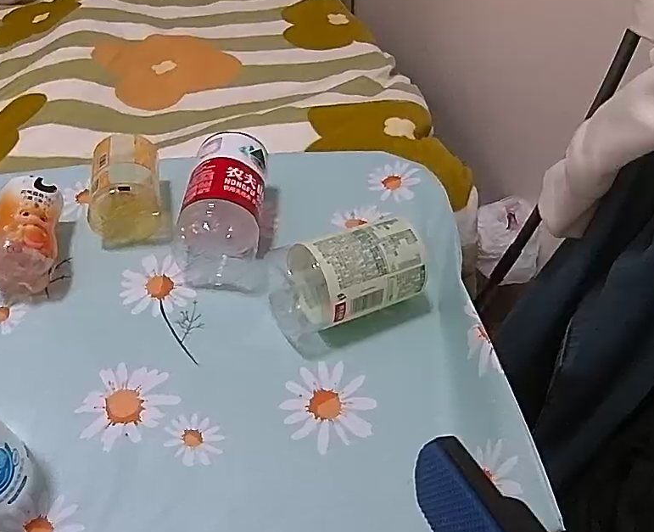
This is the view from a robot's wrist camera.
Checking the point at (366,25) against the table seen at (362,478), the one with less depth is the table seen at (362,478).
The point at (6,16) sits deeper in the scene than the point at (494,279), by 0.372 metres.
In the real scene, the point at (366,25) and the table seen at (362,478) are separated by 1.397 metres, point to point.
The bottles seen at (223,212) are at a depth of 0.367 metres.
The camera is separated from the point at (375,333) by 0.384 metres.
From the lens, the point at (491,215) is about 0.888 metres away.
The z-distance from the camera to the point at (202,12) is 1.117 metres.
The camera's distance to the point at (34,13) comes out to 1.087 metres.
